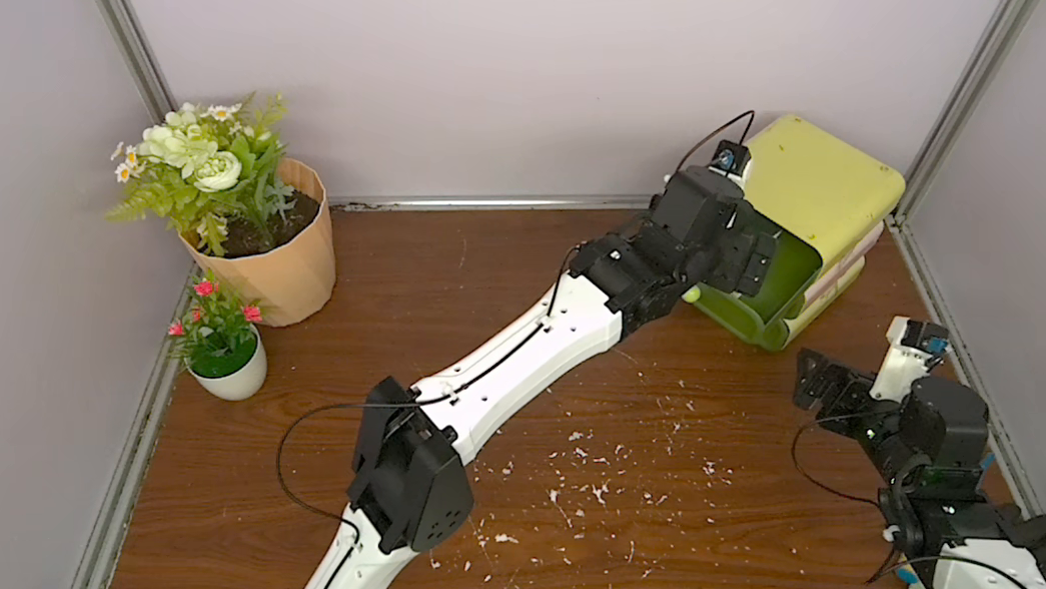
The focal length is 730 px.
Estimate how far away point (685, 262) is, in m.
0.648
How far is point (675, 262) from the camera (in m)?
0.642
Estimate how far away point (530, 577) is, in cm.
84.9
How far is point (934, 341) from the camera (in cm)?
71.6
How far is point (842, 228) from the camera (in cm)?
90.8
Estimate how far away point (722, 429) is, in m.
0.972
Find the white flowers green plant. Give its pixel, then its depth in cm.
(217, 172), 84.4 cm
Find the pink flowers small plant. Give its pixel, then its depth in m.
(217, 336), 0.954 m
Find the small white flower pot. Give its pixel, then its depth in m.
(242, 382), 0.949 m
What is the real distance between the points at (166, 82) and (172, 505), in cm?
60.7
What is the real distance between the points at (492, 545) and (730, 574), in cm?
28.1
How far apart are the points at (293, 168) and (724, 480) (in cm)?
73.2
